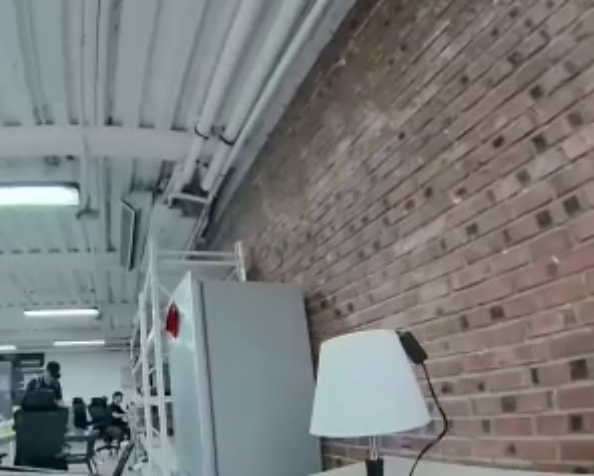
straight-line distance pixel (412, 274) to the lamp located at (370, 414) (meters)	0.70
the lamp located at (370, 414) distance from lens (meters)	0.43
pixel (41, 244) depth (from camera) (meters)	2.78
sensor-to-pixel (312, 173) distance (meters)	1.62
